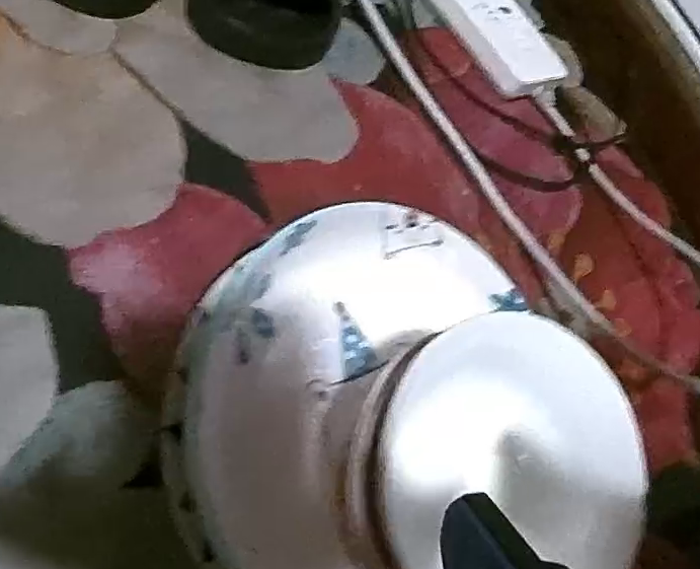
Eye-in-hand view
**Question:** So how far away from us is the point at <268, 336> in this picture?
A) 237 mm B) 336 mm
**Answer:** A

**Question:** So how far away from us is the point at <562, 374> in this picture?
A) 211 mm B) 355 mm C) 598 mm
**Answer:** A

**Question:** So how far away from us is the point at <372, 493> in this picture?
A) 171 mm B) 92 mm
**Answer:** A

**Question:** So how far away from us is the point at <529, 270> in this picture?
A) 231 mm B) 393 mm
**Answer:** B

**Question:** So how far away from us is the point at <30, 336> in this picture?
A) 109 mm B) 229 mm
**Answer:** B

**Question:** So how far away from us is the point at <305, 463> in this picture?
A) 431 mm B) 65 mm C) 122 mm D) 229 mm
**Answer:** D

